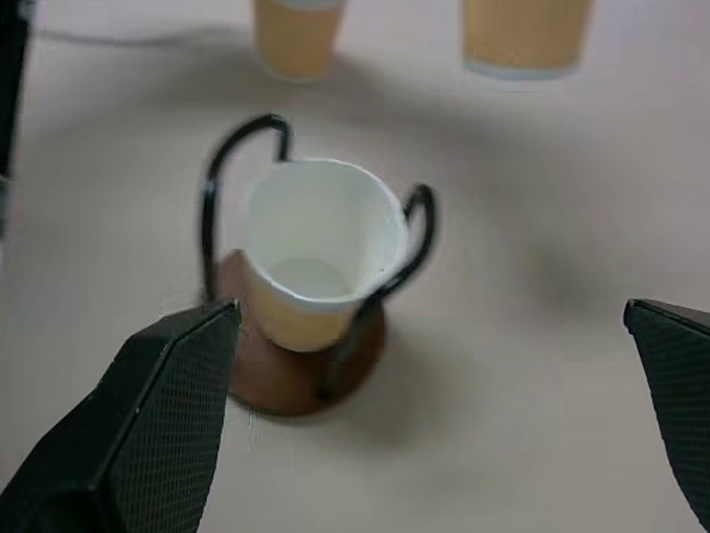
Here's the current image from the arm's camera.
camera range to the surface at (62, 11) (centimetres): 39.2
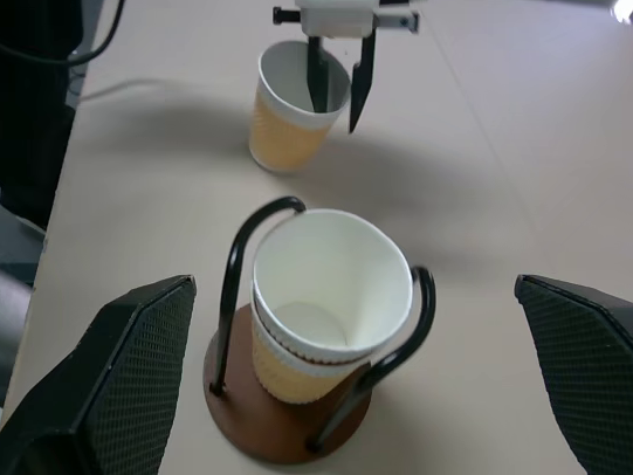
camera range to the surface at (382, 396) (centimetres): 29.7
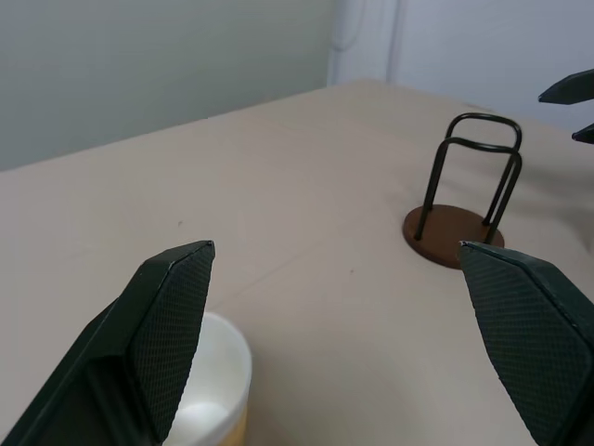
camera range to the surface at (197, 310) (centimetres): 9.0
